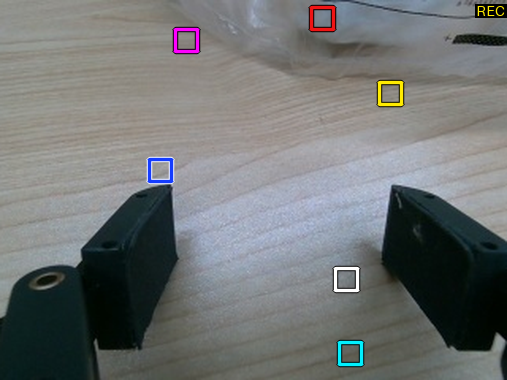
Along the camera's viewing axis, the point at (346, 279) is 10.5 centimeters out.
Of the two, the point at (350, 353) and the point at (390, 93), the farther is the point at (390, 93).
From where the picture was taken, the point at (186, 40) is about 15.7 centimeters away.
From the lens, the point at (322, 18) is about 13.6 centimeters away.
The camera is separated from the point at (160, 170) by 12.2 centimeters.
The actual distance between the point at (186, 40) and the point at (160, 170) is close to 7.1 centimeters.
